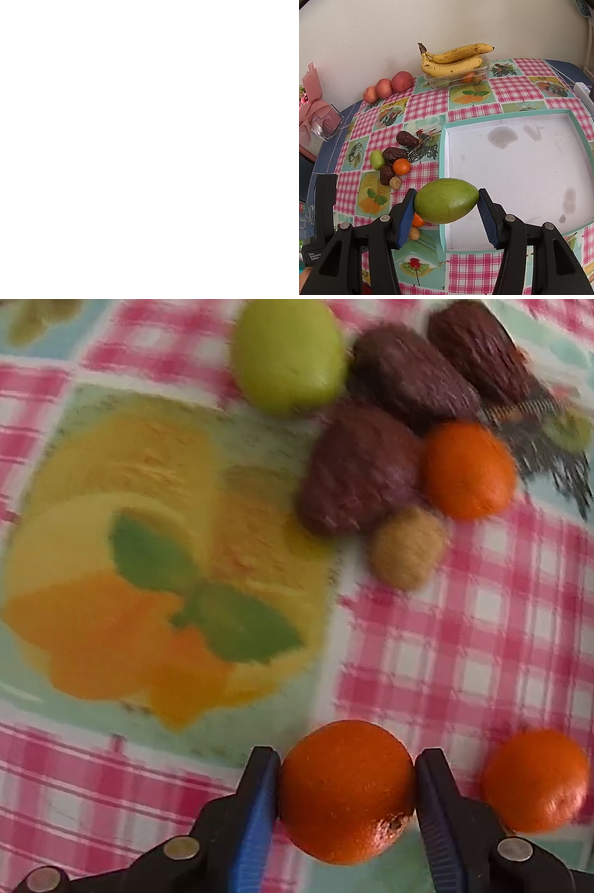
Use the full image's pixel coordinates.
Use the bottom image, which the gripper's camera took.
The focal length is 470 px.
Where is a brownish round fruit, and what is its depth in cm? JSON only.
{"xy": [407, 549], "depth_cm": 13.4}
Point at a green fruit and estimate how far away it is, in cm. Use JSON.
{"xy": [288, 350], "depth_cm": 12.1}
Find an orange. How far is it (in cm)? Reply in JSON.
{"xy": [346, 790], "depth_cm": 10.8}
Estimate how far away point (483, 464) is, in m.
0.136
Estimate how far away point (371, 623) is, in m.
0.149
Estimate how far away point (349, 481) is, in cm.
12.9
